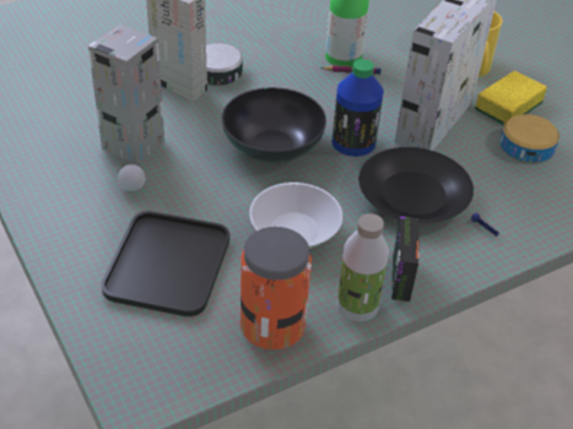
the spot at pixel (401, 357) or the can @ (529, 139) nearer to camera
the can @ (529, 139)

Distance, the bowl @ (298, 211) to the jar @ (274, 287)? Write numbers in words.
one foot

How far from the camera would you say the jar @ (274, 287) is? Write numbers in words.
three feet

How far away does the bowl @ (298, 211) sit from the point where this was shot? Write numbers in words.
four feet

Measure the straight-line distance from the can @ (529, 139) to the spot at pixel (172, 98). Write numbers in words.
two feet

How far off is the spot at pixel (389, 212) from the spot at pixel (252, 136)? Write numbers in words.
one foot

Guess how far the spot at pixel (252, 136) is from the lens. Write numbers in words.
four feet

